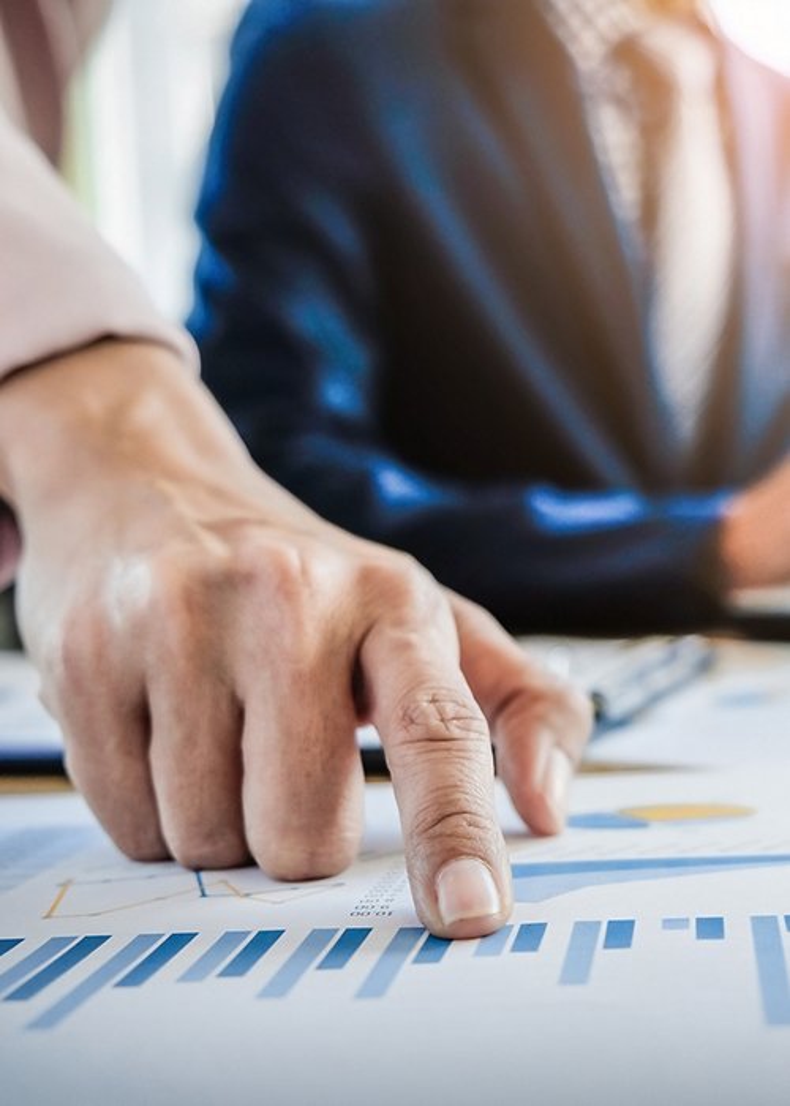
- estimated depth of the necktie: 1.39 m.
